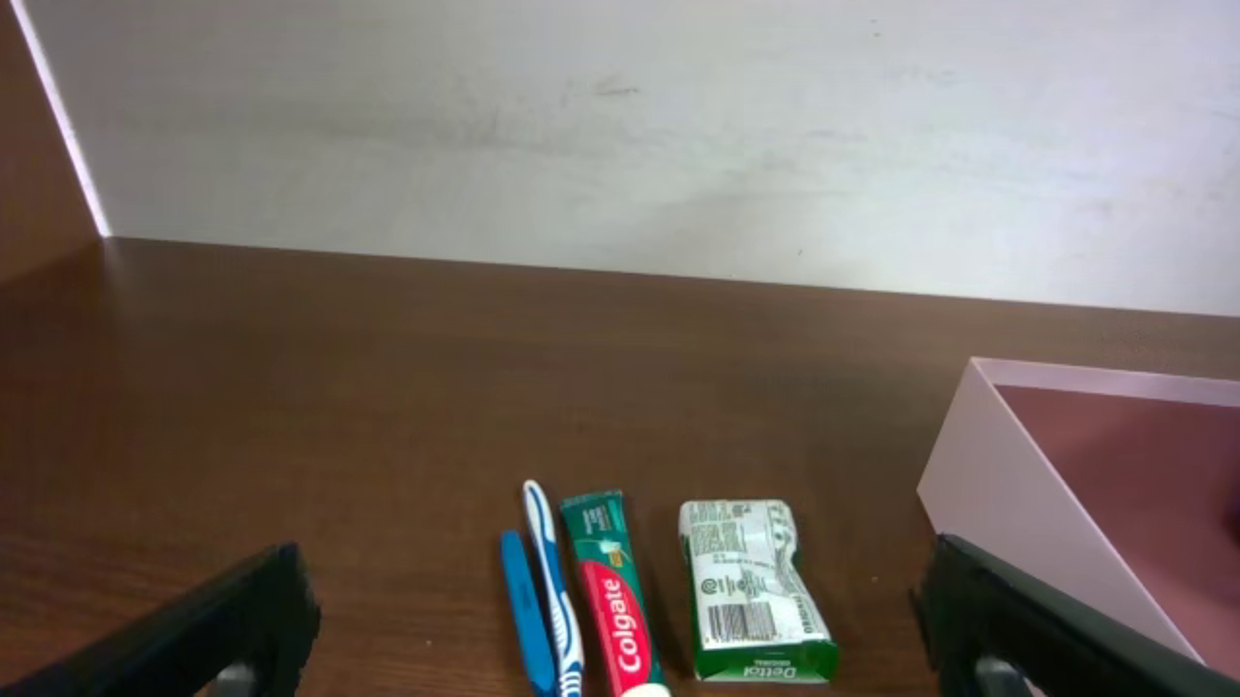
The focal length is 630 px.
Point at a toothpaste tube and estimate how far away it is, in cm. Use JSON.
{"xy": [591, 512], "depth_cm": 32.7}
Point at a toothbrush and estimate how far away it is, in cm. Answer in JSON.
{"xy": [566, 632], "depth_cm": 26.3}
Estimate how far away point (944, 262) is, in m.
0.611
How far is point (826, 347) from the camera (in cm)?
52.0
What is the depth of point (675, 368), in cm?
47.7
